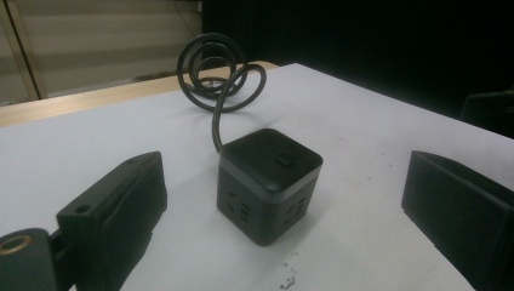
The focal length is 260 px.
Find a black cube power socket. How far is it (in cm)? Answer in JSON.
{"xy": [268, 182], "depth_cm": 16.5}
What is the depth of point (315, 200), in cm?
23.8
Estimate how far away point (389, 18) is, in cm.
72.1
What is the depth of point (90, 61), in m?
1.28
